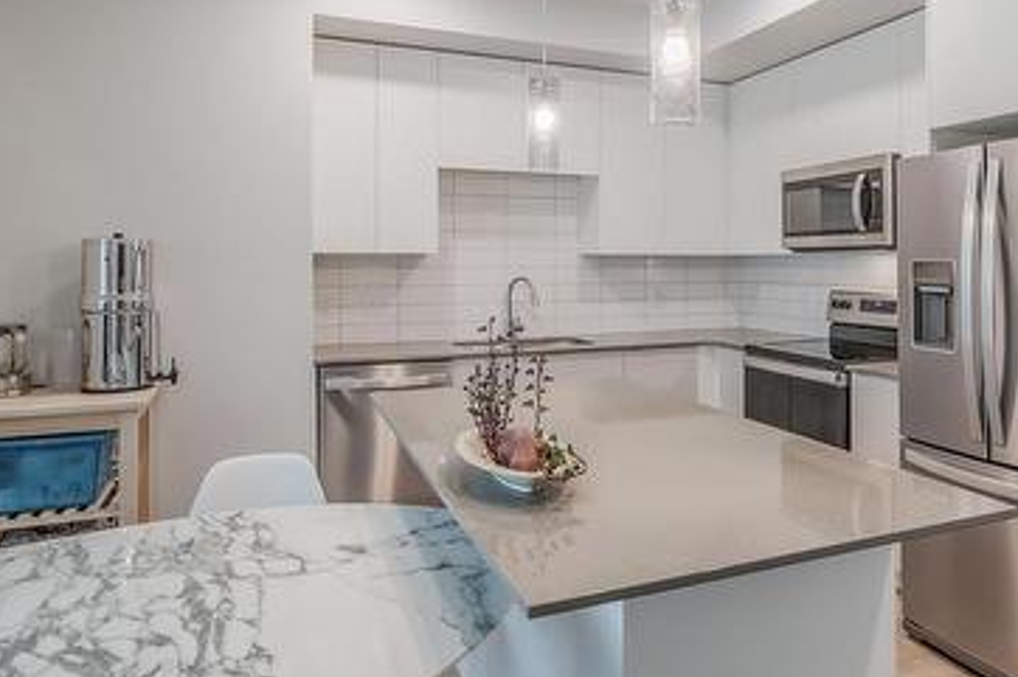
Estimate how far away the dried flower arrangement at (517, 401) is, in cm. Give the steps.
Opposite edges: (491, 318), (551, 485)
Actual size ~ 35.9 cm
Size in the image = sqrt((551 - 491)**2 + (485 - 318)**2) = 177 px
Focal length ~ 780 px
Distance = focal length * actual size / size in the image = 780 * 35.9 / 177 = 158.2 cm
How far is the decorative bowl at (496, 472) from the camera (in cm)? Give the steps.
Opposite edges: (455, 439), (539, 492)
Actual size ~ 19.1 cm
Size in the image = sqrt((539 - 455)**2 + (492 - 439)**2) = 99 px
Distance = focal length * actual size / size in the image = 780 * 19.1 / 99 = 150.5 cm
